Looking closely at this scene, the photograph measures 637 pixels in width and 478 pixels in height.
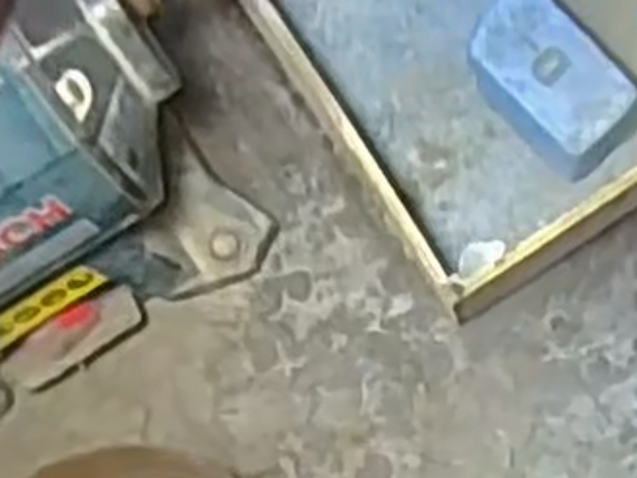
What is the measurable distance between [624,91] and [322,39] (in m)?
0.148

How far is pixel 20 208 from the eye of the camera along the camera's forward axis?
0.468 metres

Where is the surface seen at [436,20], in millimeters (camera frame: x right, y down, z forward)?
(56, -102, 609)

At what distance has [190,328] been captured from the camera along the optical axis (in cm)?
61.2

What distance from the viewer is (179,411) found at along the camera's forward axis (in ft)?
1.980

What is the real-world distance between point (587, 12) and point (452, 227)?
120 millimetres

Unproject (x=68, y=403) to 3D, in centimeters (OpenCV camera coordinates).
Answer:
(-11.2, 7.6, 61.6)

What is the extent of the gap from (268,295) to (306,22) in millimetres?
129

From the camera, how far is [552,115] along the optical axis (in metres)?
0.558

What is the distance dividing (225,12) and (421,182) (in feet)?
0.407

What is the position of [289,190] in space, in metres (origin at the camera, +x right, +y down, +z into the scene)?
(-0.012, -0.022, 0.619)

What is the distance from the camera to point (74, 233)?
49.6 cm

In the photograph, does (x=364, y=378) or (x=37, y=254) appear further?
(x=364, y=378)

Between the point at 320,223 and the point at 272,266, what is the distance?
30mm

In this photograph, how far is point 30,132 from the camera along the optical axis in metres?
0.457

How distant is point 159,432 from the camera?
601 millimetres

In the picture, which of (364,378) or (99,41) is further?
(364,378)

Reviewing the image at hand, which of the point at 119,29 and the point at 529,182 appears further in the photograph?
the point at 529,182

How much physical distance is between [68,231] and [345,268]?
0.154 meters

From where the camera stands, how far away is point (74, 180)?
0.473m

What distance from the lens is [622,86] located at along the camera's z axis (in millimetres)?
555
